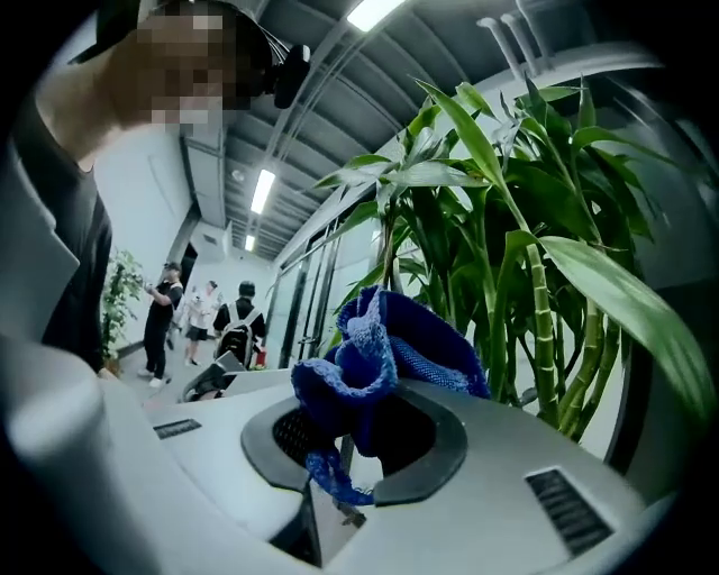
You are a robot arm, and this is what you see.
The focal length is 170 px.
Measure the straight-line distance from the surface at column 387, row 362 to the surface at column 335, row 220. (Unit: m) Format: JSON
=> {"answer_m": 2.6}
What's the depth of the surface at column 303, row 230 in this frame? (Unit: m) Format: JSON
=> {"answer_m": 3.8}
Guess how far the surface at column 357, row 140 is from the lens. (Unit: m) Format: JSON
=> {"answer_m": 2.0}
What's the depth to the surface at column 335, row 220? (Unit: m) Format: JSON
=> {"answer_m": 2.4}
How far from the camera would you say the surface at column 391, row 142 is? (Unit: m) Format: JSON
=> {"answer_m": 1.8}
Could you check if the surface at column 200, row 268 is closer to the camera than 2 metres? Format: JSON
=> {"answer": false}
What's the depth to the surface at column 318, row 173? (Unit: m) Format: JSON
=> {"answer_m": 2.6}
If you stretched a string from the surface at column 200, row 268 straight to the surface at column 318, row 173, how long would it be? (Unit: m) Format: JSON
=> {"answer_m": 4.8}
